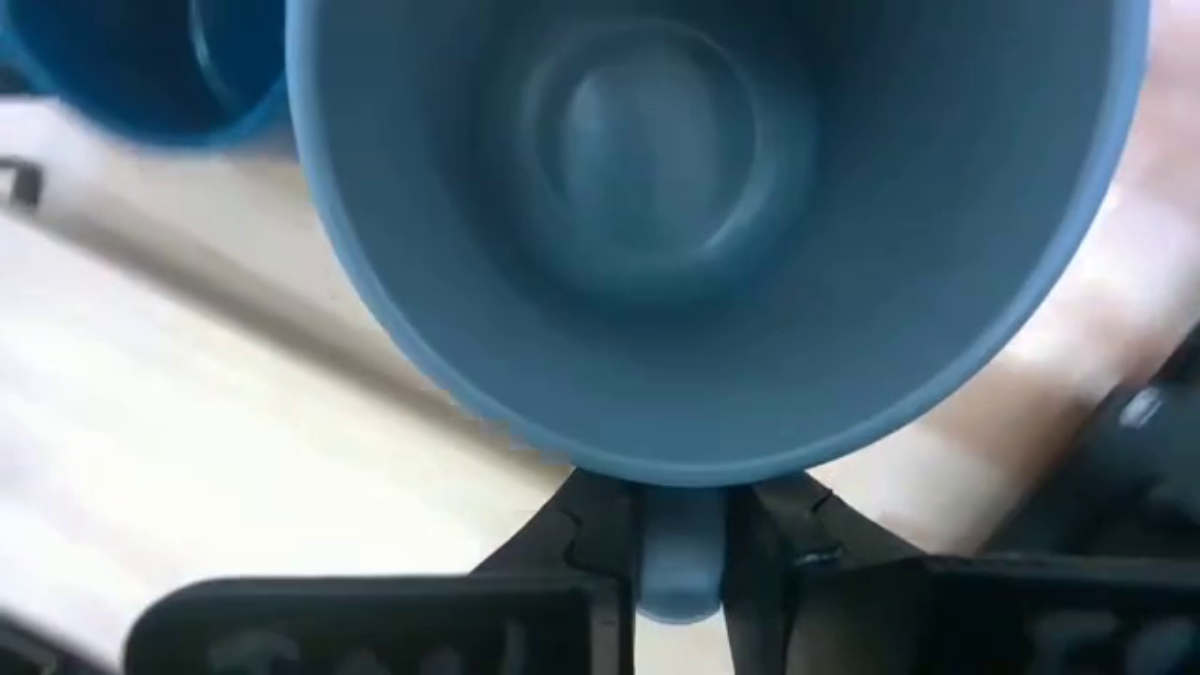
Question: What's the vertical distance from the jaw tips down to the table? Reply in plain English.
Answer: The tips are 12.1 cm up.

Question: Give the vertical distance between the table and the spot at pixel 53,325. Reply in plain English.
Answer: It's 0.0 cm up.

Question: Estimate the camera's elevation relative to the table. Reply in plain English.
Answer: It's 22.4 cm up.

